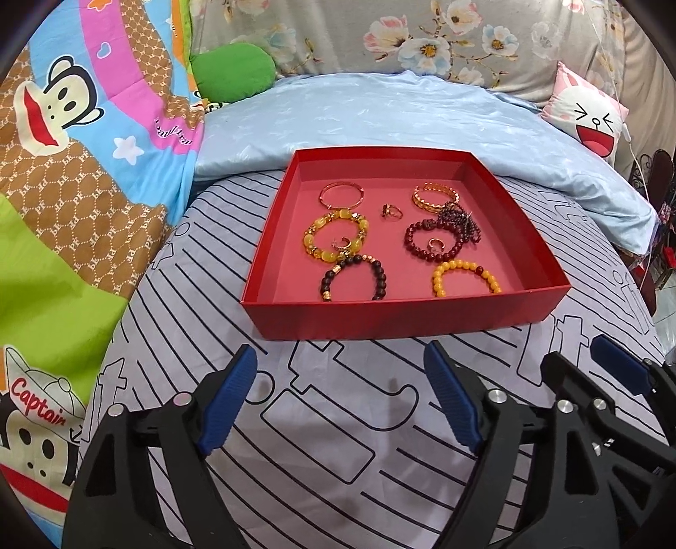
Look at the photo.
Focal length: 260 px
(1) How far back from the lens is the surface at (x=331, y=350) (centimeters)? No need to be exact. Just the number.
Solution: 18
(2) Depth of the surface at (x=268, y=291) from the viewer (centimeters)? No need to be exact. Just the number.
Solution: 20
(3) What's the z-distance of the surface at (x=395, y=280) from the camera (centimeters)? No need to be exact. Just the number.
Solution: 22
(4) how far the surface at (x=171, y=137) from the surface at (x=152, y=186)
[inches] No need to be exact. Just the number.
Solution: 6
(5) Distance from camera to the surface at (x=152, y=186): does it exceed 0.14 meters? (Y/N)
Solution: Y
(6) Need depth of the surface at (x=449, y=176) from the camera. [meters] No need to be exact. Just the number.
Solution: 0.32
